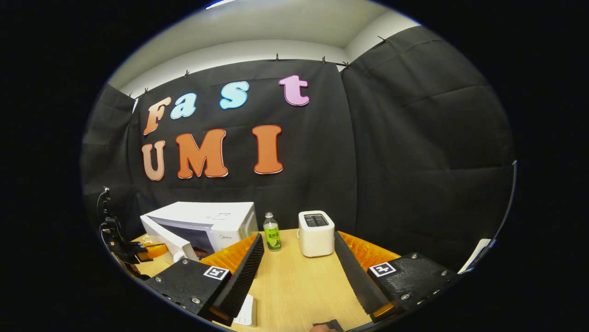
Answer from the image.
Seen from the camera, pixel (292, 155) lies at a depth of 87.1 cm.
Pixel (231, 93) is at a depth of 79.6 cm.
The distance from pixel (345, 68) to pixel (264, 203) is 137.8 cm.
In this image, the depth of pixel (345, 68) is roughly 94.7 cm.
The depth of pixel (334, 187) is 90.9 cm.
